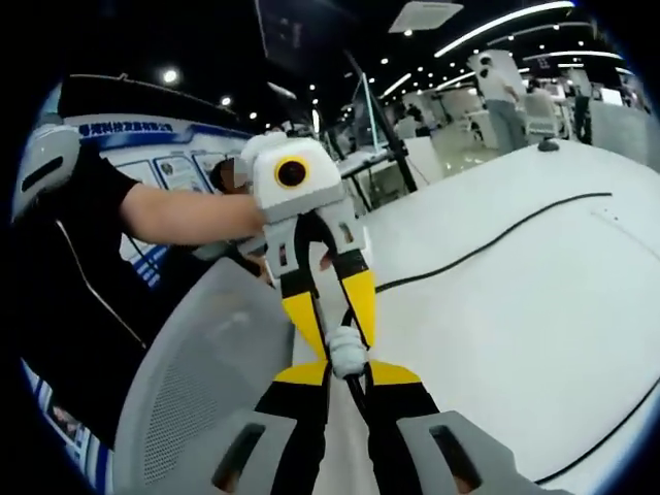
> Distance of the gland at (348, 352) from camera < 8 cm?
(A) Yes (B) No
(B)
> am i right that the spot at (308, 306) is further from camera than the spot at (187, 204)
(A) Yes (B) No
(B)
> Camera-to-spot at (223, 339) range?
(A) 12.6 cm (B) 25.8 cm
(B)
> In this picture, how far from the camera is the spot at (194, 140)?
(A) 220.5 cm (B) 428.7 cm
(A)
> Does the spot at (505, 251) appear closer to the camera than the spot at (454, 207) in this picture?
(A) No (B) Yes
(B)
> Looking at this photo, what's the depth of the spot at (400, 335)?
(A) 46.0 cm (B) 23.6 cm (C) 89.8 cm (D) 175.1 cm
(B)
